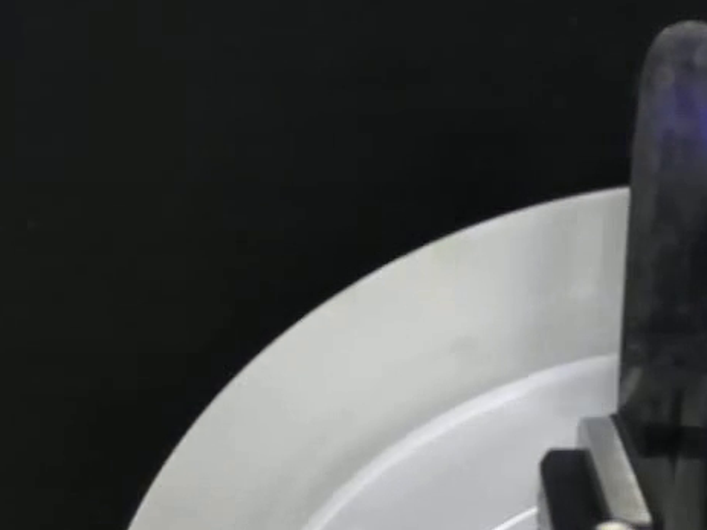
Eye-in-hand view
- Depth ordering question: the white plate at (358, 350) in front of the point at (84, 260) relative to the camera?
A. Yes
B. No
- A.
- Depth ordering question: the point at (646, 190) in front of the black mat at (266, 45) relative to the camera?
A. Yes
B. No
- A.
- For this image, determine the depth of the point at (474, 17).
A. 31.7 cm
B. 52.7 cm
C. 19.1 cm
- C.
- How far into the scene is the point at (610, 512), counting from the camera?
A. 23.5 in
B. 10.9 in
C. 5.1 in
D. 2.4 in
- C.
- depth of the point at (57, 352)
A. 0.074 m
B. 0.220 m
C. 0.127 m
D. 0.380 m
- B.
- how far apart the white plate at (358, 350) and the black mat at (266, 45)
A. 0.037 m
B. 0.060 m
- B.
